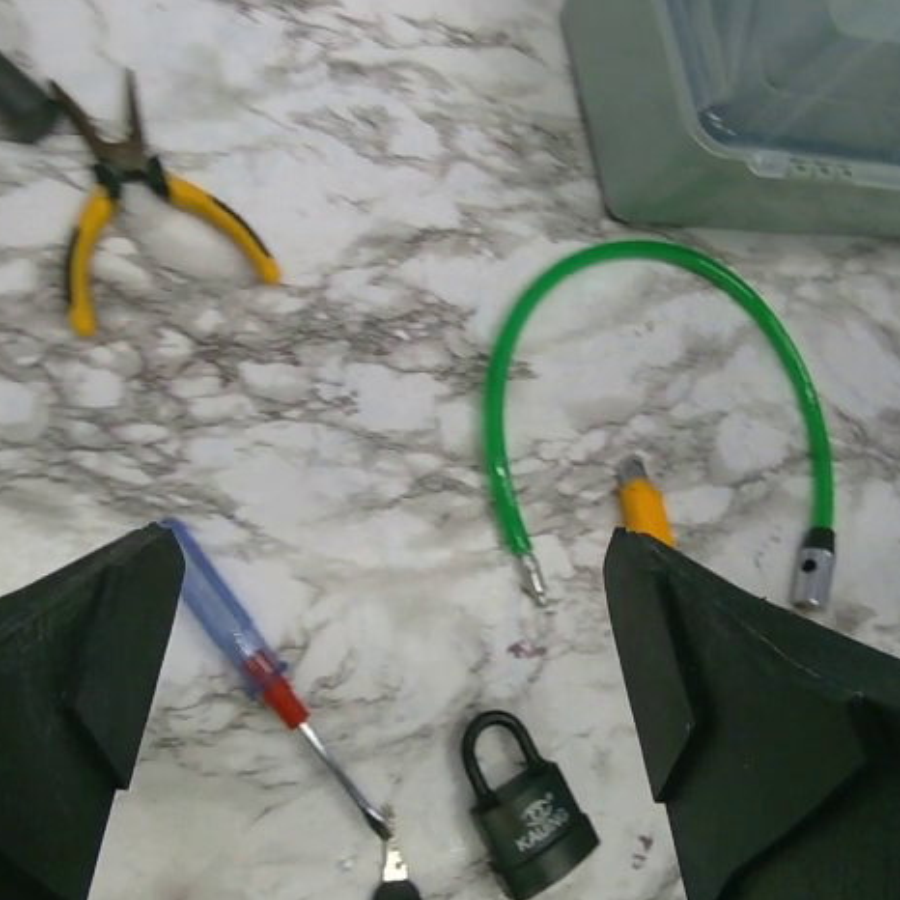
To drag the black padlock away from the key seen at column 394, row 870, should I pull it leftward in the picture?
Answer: no
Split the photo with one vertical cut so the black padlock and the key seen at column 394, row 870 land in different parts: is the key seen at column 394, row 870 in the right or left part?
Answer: left
